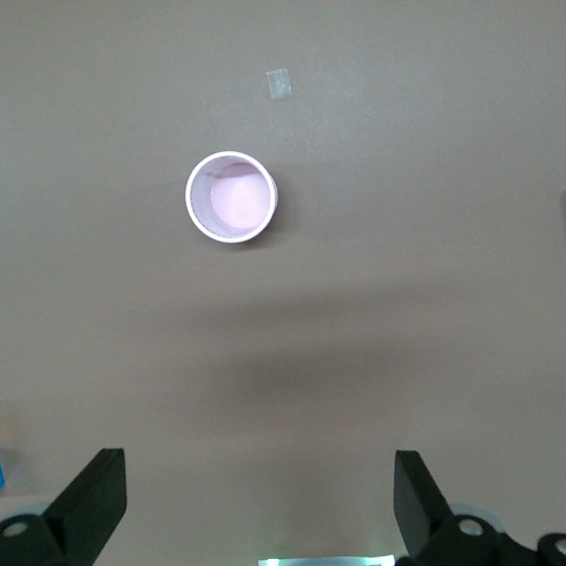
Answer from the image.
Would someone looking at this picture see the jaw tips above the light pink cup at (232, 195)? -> no
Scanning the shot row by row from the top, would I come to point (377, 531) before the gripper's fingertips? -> no
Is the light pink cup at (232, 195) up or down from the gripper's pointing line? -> up
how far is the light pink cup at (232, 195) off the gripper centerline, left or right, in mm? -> left: 58 millimeters
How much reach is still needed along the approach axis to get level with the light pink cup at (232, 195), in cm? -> 39 centimeters
